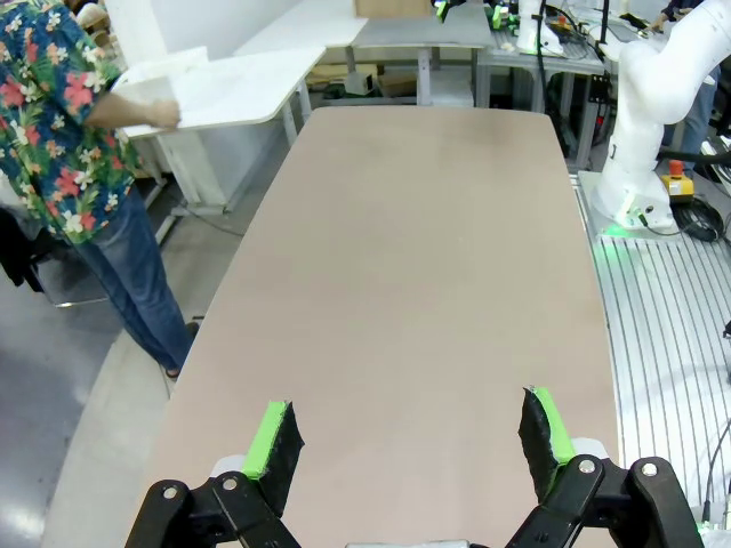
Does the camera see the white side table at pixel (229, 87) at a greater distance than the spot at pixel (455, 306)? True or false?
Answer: true
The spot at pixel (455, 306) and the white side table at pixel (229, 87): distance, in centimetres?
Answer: 118.2
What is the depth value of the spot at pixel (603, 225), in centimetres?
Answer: 84.8
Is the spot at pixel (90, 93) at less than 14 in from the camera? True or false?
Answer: false
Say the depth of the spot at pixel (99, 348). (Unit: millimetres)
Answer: 1761
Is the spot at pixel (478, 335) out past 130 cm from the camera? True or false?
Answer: false
